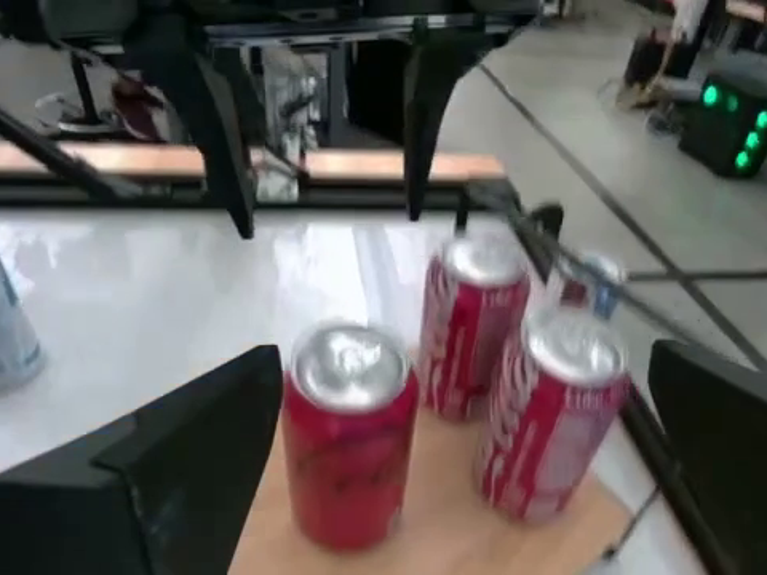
[request] To stack the red cola can at <476, 277> on top of the lid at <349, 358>, which way across the picture must the red cola can at <476, 277> be moved, right or left?
[reply] left
[request] To pass between the blue-and-silver Red Bull can at <584, 293> and the lid without going around either, which side of the lid should the fingers skim past, left or right?
[reply] right
[request] If a grayscale depth render shows close things white and distant things black, which would be blacker, the blue-and-silver Red Bull can at <584, 293> or the lid?
[reply] the blue-and-silver Red Bull can
